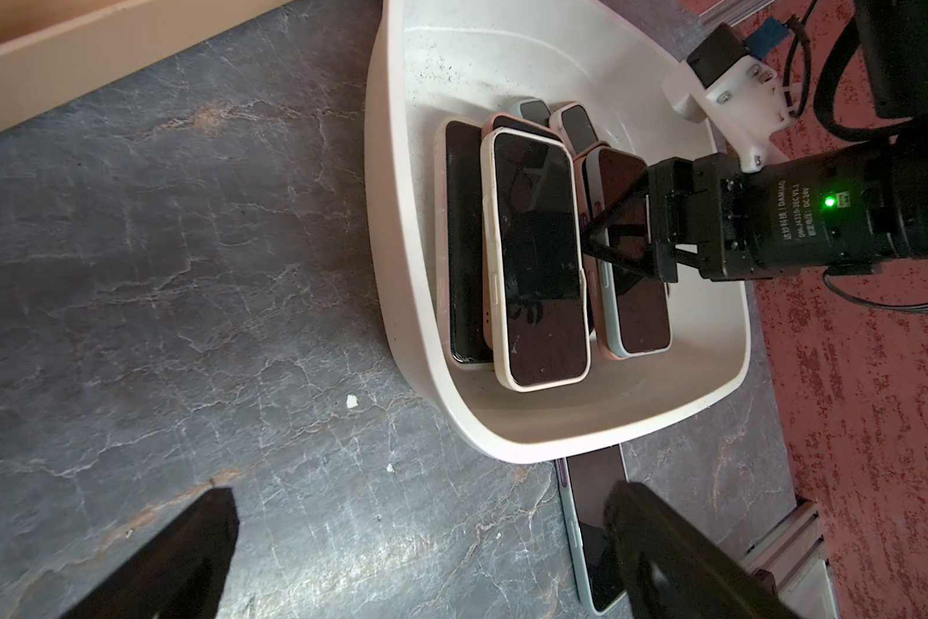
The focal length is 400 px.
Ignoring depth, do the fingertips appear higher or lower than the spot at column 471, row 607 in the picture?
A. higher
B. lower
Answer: A
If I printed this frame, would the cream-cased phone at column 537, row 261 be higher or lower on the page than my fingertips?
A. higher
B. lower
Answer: A
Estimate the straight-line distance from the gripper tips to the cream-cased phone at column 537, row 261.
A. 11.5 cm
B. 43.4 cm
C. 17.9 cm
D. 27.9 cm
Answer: C
